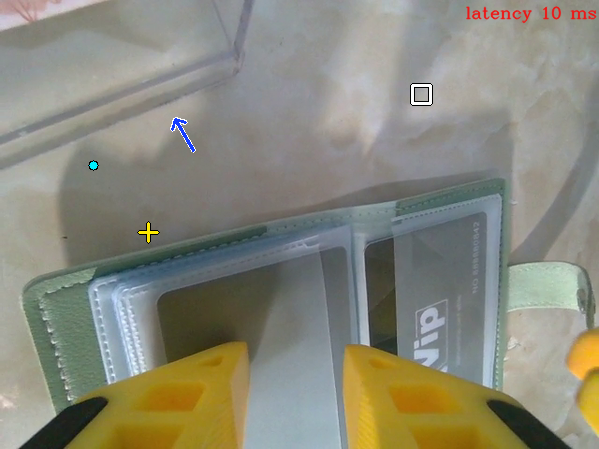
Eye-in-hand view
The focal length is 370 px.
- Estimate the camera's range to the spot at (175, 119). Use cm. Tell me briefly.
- Somewhere near 9.0 centimetres.
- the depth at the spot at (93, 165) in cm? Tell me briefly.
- That's 8.4 centimetres.
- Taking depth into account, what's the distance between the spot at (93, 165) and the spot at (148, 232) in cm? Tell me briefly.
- 2.0 centimetres or so.
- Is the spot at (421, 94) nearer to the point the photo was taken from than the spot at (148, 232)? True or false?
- false
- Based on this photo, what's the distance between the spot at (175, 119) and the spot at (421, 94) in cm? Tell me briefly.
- About 8.1 centimetres, straight-line.
